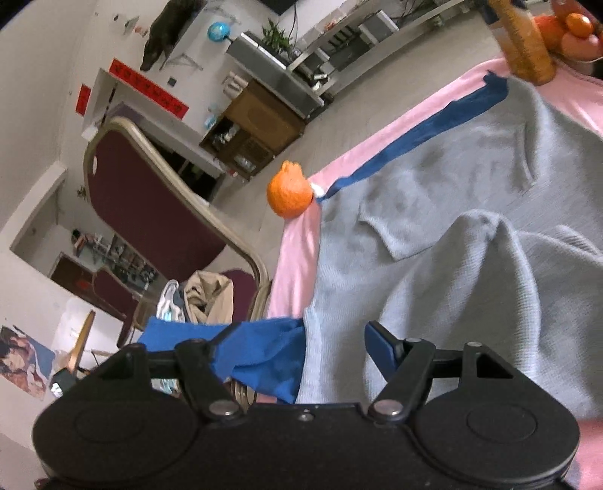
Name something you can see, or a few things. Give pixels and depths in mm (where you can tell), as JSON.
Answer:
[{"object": "grey knit sweater", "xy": [452, 241], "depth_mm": 231}, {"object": "bottle", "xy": [524, 49]}, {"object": "fruit bowl", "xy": [573, 34]}, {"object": "orange fruit", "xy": [289, 194], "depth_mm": 532}, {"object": "pink-covered table", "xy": [294, 256], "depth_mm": 513}, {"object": "dark blue strip", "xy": [414, 139], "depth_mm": 411}]

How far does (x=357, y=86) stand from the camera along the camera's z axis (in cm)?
184.1

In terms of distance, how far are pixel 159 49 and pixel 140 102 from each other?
1.132m

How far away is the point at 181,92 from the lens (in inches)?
84.34

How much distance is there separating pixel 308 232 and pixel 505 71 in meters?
0.483

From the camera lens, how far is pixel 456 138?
1.055 ft

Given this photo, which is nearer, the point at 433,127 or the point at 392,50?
the point at 433,127

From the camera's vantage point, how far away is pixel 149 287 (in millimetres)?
4365

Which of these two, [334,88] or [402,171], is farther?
[334,88]

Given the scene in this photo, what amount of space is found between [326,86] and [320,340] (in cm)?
214.6

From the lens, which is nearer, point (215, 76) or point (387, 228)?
point (387, 228)

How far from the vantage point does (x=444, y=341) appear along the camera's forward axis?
21.6 cm

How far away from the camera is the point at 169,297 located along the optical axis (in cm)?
49.6

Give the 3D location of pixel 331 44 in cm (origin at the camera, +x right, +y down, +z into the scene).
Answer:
(18.1, -166.1, 168.2)

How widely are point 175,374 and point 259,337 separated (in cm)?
34.0

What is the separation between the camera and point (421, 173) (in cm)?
35.6

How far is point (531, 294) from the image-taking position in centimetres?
16.2

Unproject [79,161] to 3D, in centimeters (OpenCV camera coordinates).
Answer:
(-319.4, -138.3, 277.6)
